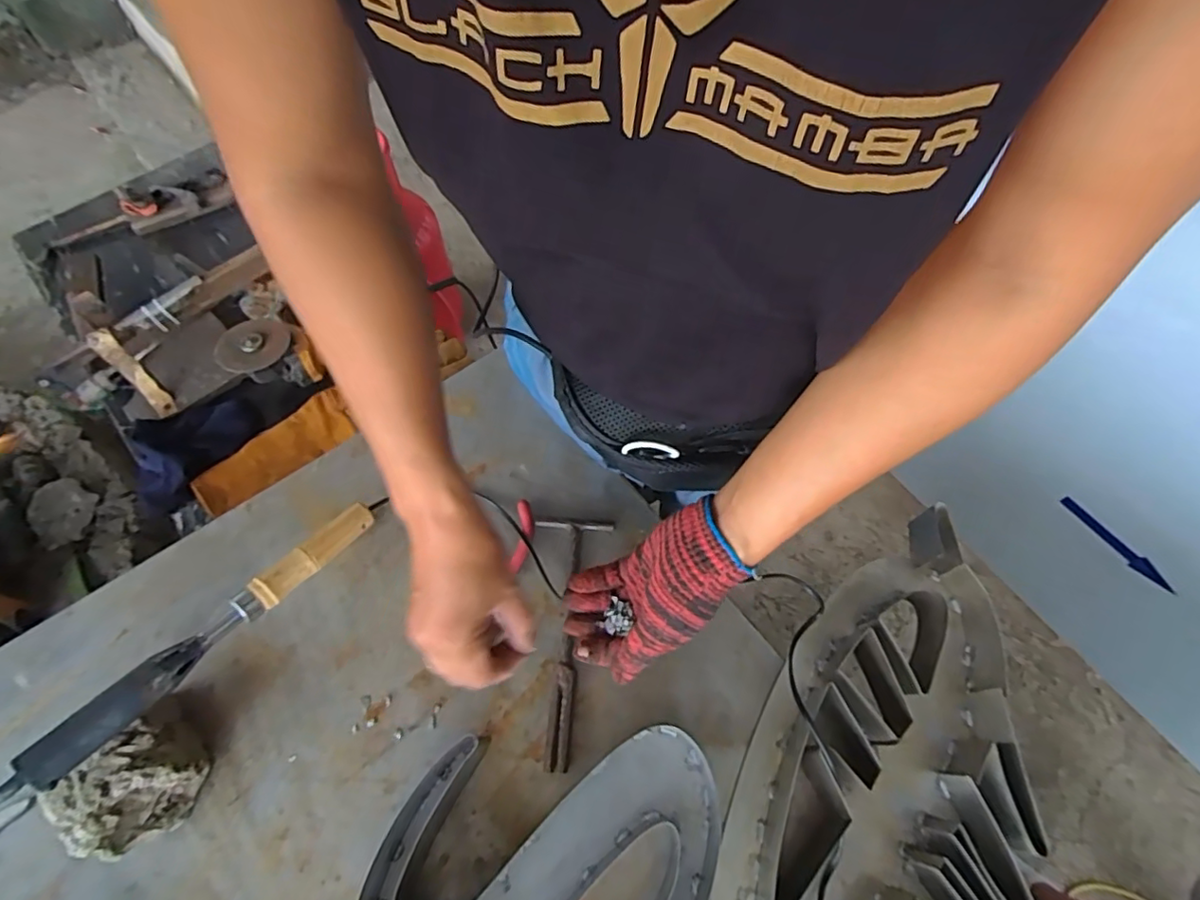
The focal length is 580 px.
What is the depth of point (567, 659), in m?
0.54
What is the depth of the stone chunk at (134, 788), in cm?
45.9
